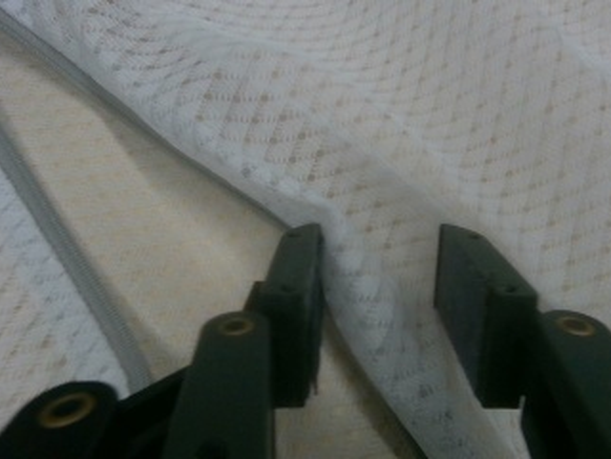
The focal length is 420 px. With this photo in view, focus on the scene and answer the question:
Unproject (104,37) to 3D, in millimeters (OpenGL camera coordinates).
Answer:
(-60, 58, -130)

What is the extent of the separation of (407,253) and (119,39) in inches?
4.23

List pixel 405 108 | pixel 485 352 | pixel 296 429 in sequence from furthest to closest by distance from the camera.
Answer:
pixel 405 108 > pixel 296 429 > pixel 485 352

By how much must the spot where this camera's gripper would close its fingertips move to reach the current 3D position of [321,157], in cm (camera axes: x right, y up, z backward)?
(-1.4, 2.6, -0.3)

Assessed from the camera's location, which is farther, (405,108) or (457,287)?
(405,108)

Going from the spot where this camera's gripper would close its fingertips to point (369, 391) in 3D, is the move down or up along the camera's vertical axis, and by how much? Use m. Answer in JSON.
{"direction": "down", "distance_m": 0.035}

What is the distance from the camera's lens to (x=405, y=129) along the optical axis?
12.6cm

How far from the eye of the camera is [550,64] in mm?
141

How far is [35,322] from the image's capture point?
0.102 m

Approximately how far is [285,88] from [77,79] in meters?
0.069

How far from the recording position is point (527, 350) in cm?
6.8

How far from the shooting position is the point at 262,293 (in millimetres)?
73

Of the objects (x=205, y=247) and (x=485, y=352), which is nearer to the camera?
(x=485, y=352)

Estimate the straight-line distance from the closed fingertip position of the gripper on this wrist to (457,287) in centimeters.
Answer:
3.1

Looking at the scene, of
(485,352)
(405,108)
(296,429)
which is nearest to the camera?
(485,352)

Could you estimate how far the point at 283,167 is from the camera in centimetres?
11.6

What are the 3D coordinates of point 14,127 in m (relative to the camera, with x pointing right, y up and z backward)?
(-0.083, 0.029, -0.126)

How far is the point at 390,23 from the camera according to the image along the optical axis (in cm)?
15.8

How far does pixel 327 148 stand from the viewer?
11.5cm

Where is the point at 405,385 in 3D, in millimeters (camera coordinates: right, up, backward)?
(23, -36, -94)

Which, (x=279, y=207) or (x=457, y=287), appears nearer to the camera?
(x=457, y=287)

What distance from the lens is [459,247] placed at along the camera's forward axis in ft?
0.277

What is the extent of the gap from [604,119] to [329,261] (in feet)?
0.381

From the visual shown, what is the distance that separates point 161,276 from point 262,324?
5.3 centimetres

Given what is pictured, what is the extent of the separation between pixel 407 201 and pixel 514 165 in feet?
0.145

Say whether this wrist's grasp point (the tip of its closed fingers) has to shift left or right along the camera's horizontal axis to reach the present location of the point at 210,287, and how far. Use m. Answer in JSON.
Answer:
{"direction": "left", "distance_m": 0.043}

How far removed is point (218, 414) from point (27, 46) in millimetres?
143
